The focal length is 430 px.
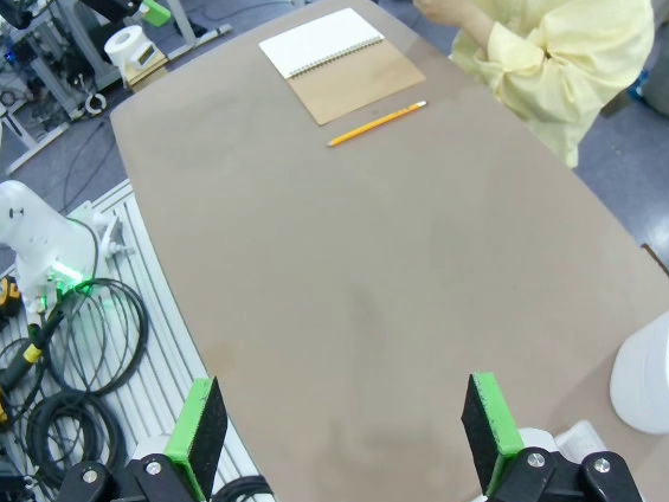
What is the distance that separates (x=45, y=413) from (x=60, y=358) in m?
0.119

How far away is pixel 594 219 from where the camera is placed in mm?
545

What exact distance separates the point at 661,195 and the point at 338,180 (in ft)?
5.637

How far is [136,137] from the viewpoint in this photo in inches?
28.84

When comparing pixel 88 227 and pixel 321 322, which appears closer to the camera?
pixel 321 322

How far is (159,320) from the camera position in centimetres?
72.5

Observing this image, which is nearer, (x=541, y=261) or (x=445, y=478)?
(x=445, y=478)

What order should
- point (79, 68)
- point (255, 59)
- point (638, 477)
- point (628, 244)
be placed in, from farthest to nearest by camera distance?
point (79, 68) → point (255, 59) → point (628, 244) → point (638, 477)

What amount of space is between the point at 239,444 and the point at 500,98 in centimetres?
74.9

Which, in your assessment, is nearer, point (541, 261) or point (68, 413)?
point (541, 261)

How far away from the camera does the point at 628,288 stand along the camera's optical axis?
494mm

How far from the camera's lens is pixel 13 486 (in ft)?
1.601

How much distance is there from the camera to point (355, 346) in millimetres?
516

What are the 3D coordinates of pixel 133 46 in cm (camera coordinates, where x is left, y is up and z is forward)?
(88.8, 89.9, 160.3)

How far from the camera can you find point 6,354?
0.722 m

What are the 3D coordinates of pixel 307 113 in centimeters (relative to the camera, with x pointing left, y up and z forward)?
(4.6, 23.0, 69.4)

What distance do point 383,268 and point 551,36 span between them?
49.0cm

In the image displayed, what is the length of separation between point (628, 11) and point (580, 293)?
455 millimetres

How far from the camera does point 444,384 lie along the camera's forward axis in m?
0.481

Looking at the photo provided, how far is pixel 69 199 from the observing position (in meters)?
1.878

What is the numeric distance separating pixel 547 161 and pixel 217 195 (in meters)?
0.511

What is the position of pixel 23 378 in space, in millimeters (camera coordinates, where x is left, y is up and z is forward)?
(616, -243, 663)

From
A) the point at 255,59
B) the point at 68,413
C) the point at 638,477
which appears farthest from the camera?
the point at 255,59
